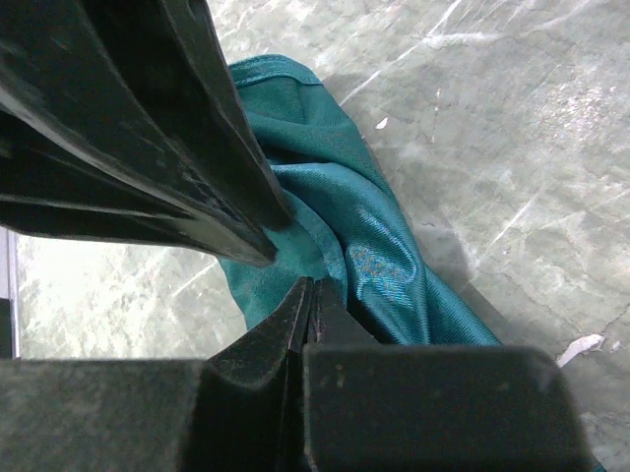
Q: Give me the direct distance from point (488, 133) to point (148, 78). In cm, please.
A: 10.0 centimeters
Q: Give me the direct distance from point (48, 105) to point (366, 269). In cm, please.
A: 9.1 centimeters
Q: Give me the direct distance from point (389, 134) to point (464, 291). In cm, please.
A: 6.7 centimeters
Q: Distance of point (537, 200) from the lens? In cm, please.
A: 11.8 centimeters
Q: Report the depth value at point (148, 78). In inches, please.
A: 4.1 inches
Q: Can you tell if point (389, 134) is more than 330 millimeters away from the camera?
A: No
